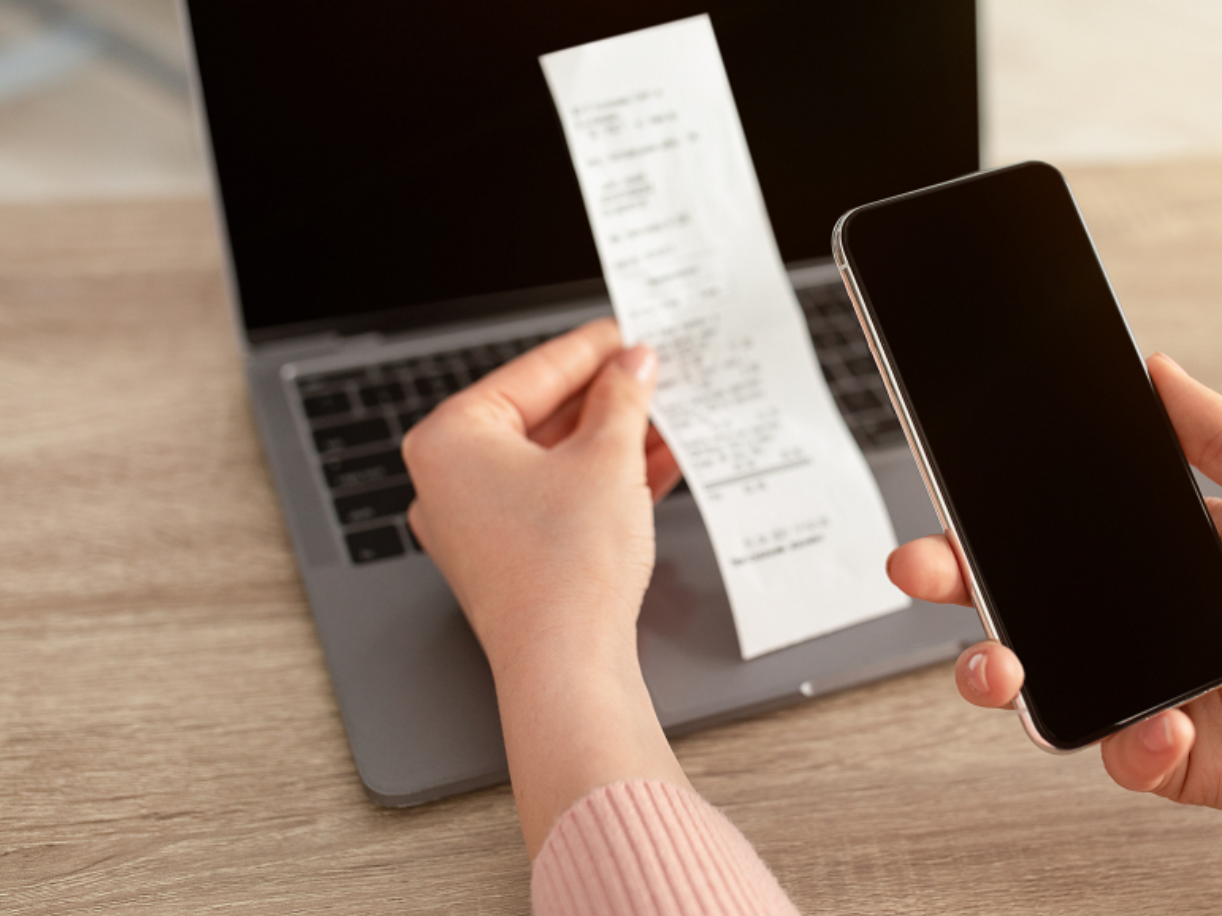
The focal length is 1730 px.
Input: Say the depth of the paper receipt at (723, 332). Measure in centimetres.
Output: Around 52.5 cm.
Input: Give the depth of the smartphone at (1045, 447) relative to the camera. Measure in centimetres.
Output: The smartphone at (1045, 447) sits about 47.5 cm away.
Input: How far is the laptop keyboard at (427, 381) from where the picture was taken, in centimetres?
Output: Roughly 58.5 cm.
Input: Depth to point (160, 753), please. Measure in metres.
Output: Maybe 0.470 m.
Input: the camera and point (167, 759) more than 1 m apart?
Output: No
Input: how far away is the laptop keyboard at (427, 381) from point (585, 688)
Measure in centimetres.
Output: Roughly 18.3 cm in a straight line.
